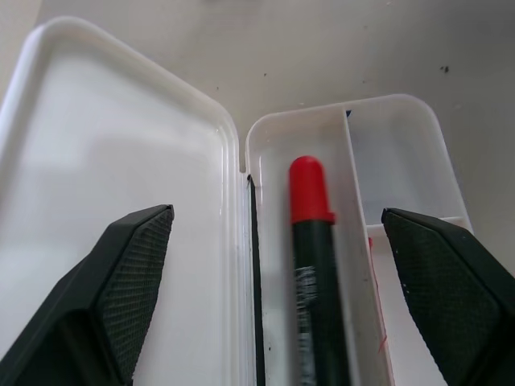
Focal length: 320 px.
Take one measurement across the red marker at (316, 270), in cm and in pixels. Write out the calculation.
Real span ≈ 1.7 cm
Opposite edges: (295, 272), (335, 270)
Apparent span = √((335 − 295)² + (272 − 270)²) = 40 px
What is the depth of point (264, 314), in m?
0.140
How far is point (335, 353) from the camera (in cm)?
11.9
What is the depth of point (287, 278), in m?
0.144
